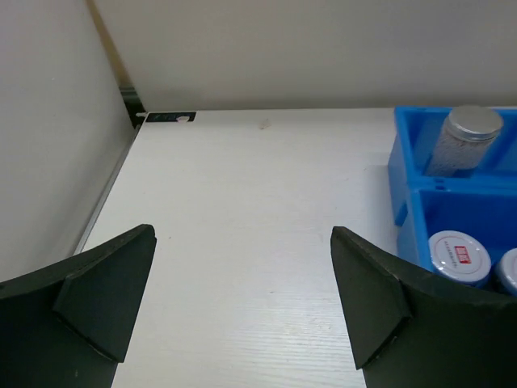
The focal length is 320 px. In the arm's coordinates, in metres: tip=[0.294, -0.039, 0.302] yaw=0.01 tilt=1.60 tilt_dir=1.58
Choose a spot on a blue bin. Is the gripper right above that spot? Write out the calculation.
Blue bin: at (477, 205)
Spot straight below the gripper: (260, 375)
Offset right in the image: about 0.267 m
Offset up in the image: about 0.160 m
Image right, in the arm's axes = (cos(yaw), sin(yaw)) = (cos(0.01), sin(0.01)) = (1.000, 0.010)
Image up, in the arm's axes = (-sin(yaw), cos(yaw)) = (-0.010, 1.000)
Move = offset right * image right + offset up * image up = 0.267 * (1.000, 0.010) + 0.160 * (-0.010, 1.000) = (0.265, 0.163) m
New position = tip + move = (0.294, -0.039) + (0.265, 0.163) = (0.559, 0.124) m
Distance to move = sqrt(0.265^2 + 0.163^2) = 0.311 m
Lined up (within 0.02 m)? 0.311 >= 0.02, so no
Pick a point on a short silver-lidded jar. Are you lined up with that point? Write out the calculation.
Short silver-lidded jar: at (471, 128)
Spot straight below the gripper: (260, 375)
Offset right in the image: about 0.257 m
Offset up in the image: about 0.223 m
Image right, in the arm's axes = (cos(yaw), sin(yaw)) = (cos(0.01), sin(0.01)) = (1.000, 0.010)
Image up, in the arm's axes = (-sin(yaw), cos(yaw)) = (-0.010, 1.000)
Move = offset right * image right + offset up * image up = 0.257 * (1.000, 0.010) + 0.223 * (-0.010, 1.000) = (0.255, 0.226) m
New position = tip + move = (0.294, -0.039) + (0.255, 0.226) = (0.549, 0.187) m
Distance to move = sqrt(0.255^2 + 0.226^2) = 0.341 m
Lined up (within 0.02 m)? 0.341 >= 0.02, so no
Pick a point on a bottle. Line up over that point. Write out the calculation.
Bottle: at (460, 259)
Spot straight below the gripper: (260, 375)
Offset right in the image: about 0.214 m
Offset up in the image: about 0.085 m
Image right, in the arm's axes = (cos(yaw), sin(yaw)) = (cos(0.01), sin(0.01)) = (1.000, 0.010)
Image up, in the arm's axes = (-sin(yaw), cos(yaw)) = (-0.010, 1.000)
Move = offset right * image right + offset up * image up = 0.214 * (1.000, 0.010) + 0.085 * (-0.010, 1.000) = (0.213, 0.087) m
New position = tip + move = (0.294, -0.039) + (0.213, 0.087) = (0.507, 0.048) m
Distance to move = sqrt(0.213^2 + 0.087^2) = 0.230 m
Lined up already (within 0.02 m)? 0.230 >= 0.02, so no
